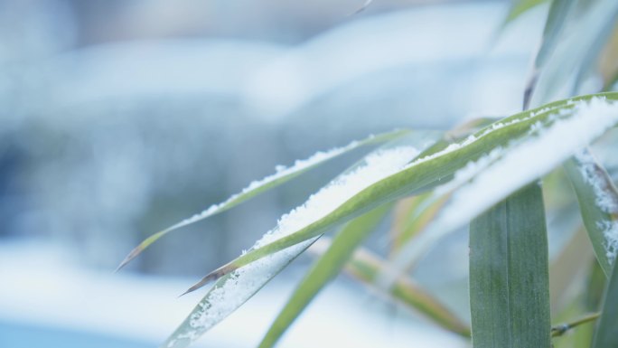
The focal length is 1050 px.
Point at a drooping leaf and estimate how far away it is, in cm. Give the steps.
Pixel: (266, 187)
Opposite edges: (119, 266), (407, 130)
Apparent span = √((407 - 119)² + (266 - 130)²) = 318 px
Physical span ≈ 9.5 cm
Depth = focal length · physical span / apparent span = 1050 · 9.5 / 318 = 31.4 cm
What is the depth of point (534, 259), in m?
0.294
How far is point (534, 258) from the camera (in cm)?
29.4
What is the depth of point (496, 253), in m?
0.296
